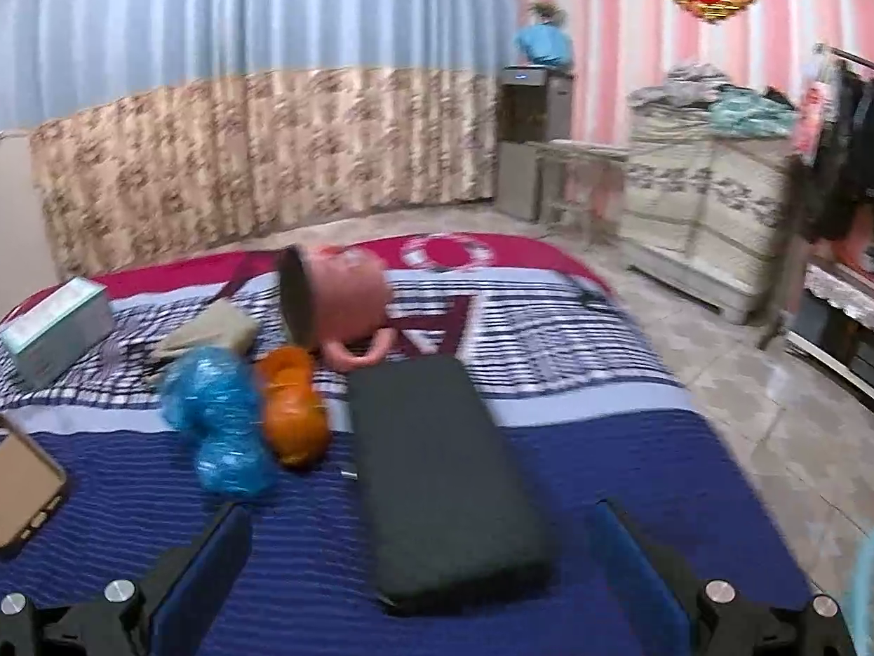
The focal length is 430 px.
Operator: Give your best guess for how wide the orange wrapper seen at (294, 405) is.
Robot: 0.034 m
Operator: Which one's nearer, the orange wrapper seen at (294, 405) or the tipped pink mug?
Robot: the orange wrapper
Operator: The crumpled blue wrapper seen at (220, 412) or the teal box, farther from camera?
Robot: the teal box
